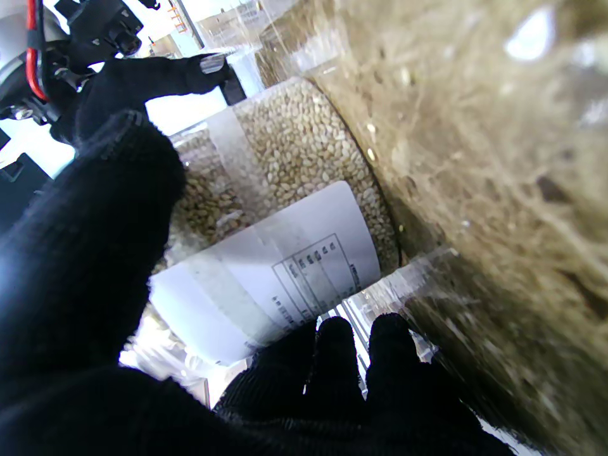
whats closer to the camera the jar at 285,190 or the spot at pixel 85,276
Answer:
the spot at pixel 85,276
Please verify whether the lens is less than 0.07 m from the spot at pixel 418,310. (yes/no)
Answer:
no
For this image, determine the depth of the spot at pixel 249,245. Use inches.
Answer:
approximately 3.6 in
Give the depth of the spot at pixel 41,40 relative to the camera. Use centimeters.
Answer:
approximately 21.3 cm
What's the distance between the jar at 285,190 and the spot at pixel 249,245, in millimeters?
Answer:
approximately 17 mm
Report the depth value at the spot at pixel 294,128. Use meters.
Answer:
approximately 0.096 m
